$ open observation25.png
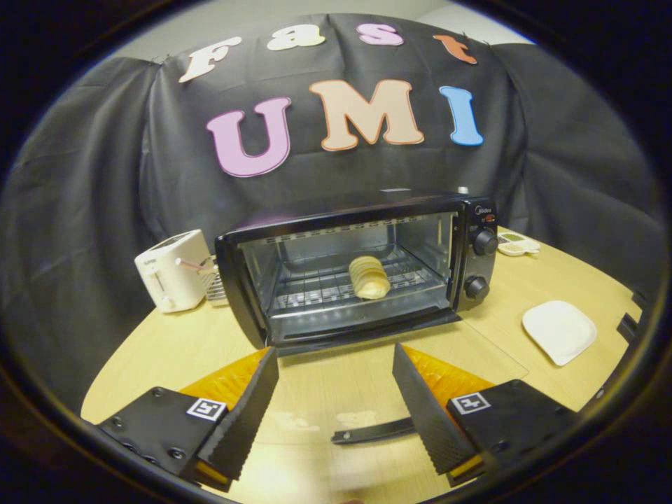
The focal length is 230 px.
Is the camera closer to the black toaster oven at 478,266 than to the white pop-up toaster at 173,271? Yes.
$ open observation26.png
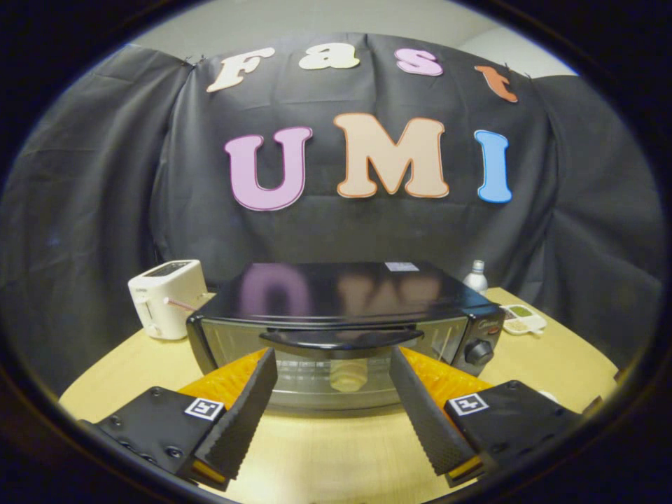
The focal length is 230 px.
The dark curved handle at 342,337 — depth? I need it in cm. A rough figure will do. Looks like 17 cm.
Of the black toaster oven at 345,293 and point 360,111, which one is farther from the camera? Point 360,111.
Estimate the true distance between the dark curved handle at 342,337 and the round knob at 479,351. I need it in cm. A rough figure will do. roughly 15 cm
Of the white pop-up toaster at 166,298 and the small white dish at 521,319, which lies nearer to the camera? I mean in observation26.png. The white pop-up toaster is the nearer one.
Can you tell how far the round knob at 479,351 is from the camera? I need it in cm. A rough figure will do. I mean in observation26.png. Somewhere near 18 cm.
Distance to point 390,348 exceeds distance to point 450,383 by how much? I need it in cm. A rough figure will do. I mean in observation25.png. 19 cm farther.
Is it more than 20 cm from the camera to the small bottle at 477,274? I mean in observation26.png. Yes.
